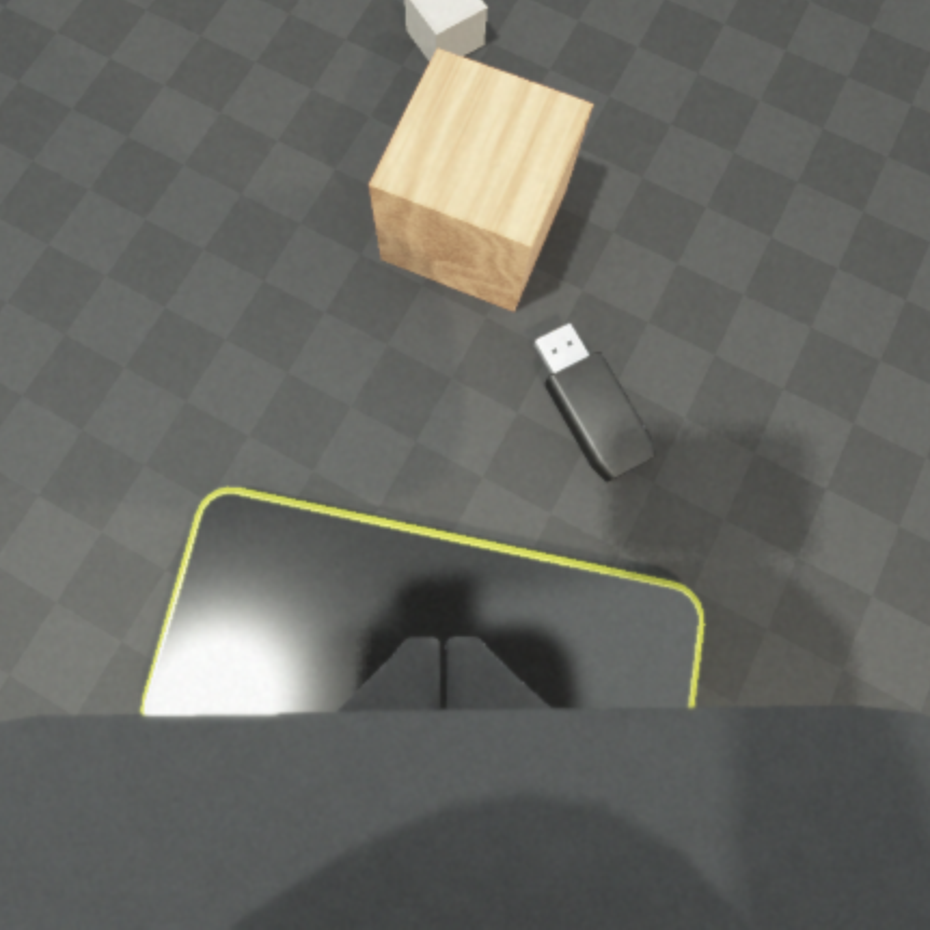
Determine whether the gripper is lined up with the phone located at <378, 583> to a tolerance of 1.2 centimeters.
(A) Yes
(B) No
(B)

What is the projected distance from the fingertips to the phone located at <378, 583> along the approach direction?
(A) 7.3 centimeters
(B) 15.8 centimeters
(A)

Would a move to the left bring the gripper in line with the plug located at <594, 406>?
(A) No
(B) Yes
(A)

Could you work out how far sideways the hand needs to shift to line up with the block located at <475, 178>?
0.9 centimeters to the right

